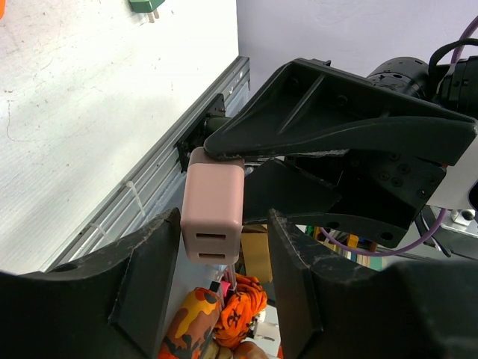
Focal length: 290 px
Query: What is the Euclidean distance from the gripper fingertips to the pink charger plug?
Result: 3cm.
